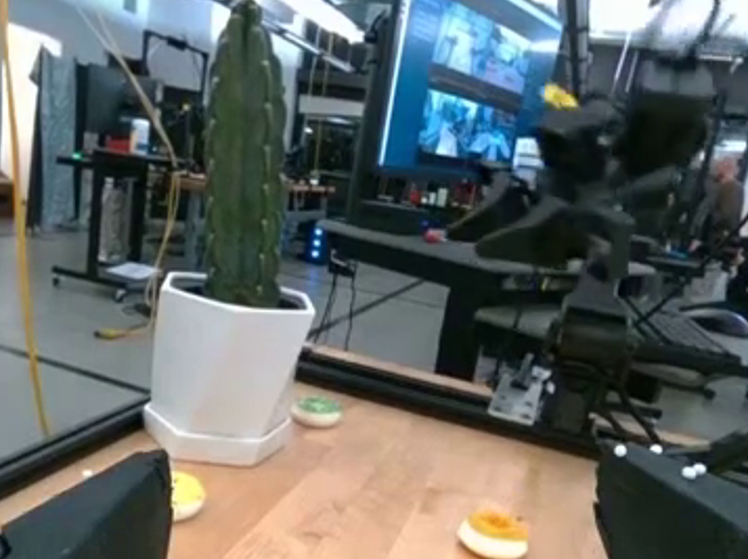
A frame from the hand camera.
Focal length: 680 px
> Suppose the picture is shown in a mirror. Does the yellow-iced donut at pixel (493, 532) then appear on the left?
yes
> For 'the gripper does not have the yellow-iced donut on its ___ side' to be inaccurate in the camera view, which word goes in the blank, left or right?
right
